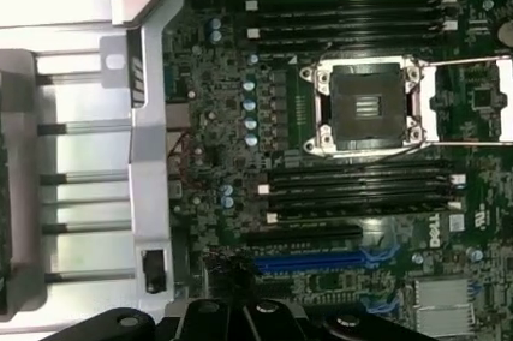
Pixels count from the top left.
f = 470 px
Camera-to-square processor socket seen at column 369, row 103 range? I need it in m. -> Around 0.362 metres.
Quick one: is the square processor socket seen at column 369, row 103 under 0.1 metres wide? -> Yes.
